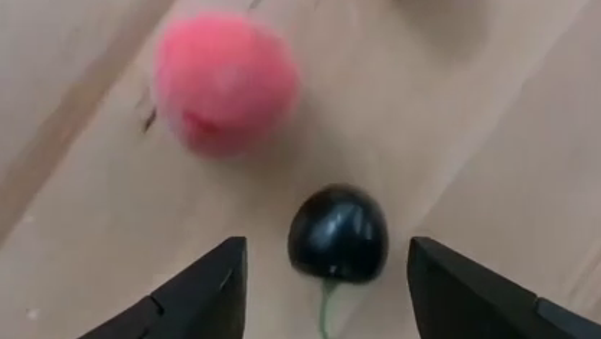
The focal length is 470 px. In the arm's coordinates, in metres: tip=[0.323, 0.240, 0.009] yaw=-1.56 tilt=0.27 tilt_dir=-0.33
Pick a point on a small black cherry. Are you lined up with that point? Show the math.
Small black cherry: at (337, 234)
Where the gripper would land: (335, 259)
Error right in the picture ≈ 0.000 m
Error up in the picture ≈ 0.006 m
Picture right, in the arm's axes = (cos(yaw), sin(yaw)) = (cos(-1.56), sin(-1.56)) = (0.011, -1.000)
Picture up, in the arm's axes = (-sin(yaw), cos(yaw)) = (1.000, 0.011)
Move = error right * picture right + error up * picture up = 0.000 * (0.011, -1.000) + 0.006 * (1.000, 0.011) = (0.006, 0.000) m
Goal = tip + move = (0.323, 0.240) + (0.006, 0.000) = (0.329, 0.240) m
Distance to move = sqrt(0.006^2 + 0.000^2) = 0.006 m
Lined up (within 0.02 m)? 0.006 < 0.02, so yes
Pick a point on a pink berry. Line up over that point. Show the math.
Pink berry: at (225, 80)
Where the gripper would land: (335, 259)
Error right in the picture ≈ -0.025 m
Error up in the picture ≈ 0.040 m
Picture right, in the arm's axes = (cos(yaw), sin(yaw)) = (cos(-1.56), sin(-1.56)) = (0.011, -1.000)
Picture up, in the arm's axes = (-sin(yaw), cos(yaw)) = (1.000, 0.011)
Move = error right * picture right + error up * picture up = -0.025 * (0.011, -1.000) + 0.040 * (1.000, 0.011) = (0.040, 0.025) m
Goal = tip + move = (0.323, 0.240) + (0.040, 0.025) = (0.363, 0.265) m
Distance to move = sqrt(0.040^2 + 0.025^2) = 0.047 m
Lined up before moving (within 0.02 m)? 0.047 >= 0.02, so no
